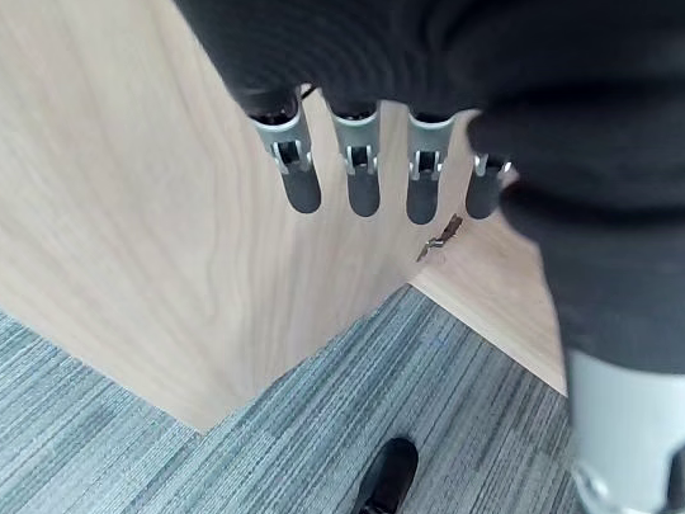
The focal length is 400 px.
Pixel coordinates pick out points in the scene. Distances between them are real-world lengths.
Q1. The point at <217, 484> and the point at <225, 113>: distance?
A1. Estimated: 50.0 centimetres.

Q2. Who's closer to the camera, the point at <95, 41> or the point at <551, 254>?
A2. Pretty sure it's the point at <551, 254>.

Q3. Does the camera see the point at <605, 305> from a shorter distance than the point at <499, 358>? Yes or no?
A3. Yes.

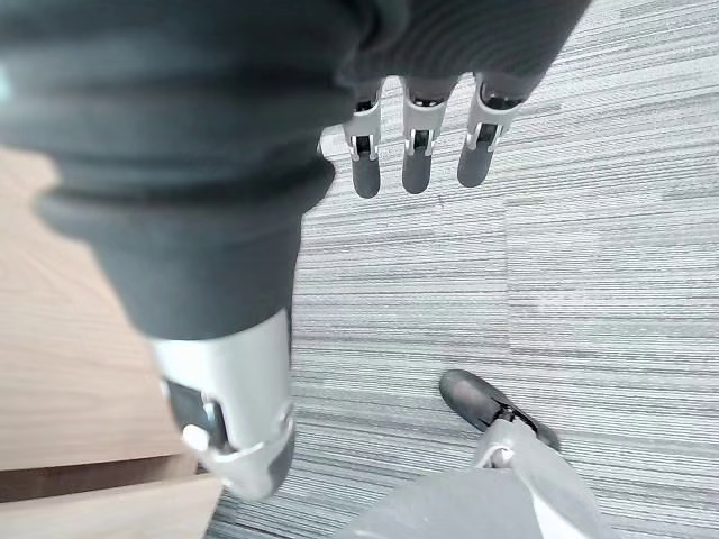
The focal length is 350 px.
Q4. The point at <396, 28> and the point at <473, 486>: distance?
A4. Estimated: 22.8 centimetres.

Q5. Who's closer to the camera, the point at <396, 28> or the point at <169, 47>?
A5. Pretty sure it's the point at <169, 47>.

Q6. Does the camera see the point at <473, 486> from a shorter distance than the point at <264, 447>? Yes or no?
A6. No.

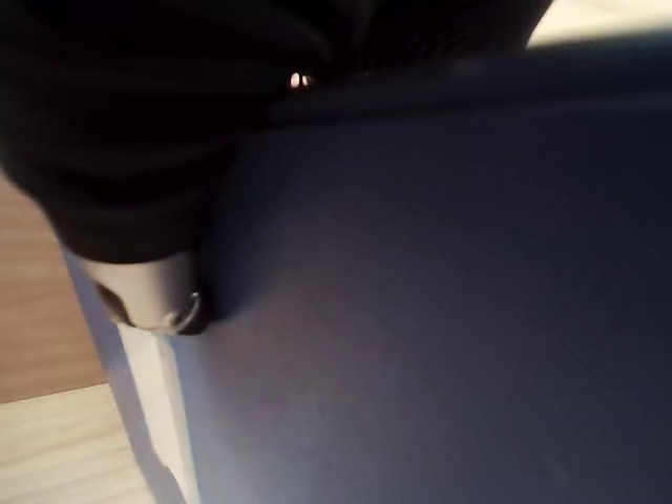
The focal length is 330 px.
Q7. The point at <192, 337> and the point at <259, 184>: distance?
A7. Estimated: 5.7 centimetres.

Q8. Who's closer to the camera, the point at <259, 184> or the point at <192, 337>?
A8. Pretty sure it's the point at <259, 184>.

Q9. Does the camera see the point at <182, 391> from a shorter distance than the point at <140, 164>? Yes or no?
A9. No.

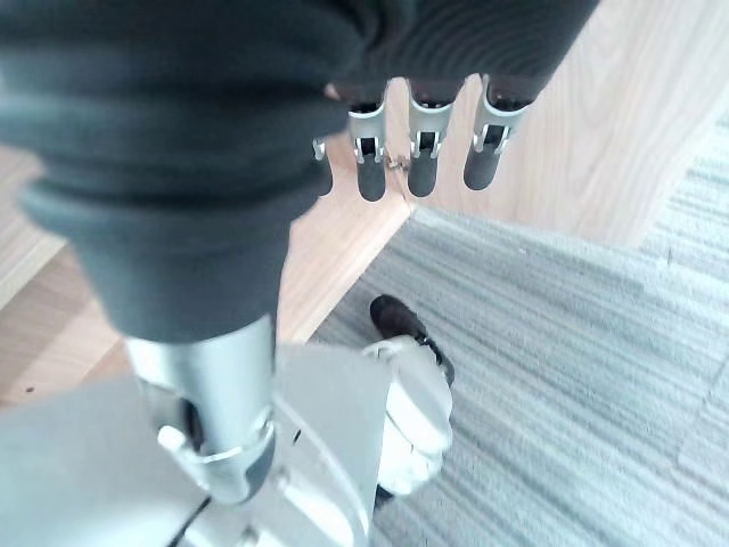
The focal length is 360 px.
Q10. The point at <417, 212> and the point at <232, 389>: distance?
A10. Estimated: 73.0 centimetres.

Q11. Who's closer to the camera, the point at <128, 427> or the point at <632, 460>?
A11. Pretty sure it's the point at <128, 427>.

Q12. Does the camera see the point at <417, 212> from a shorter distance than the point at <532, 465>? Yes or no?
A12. No.

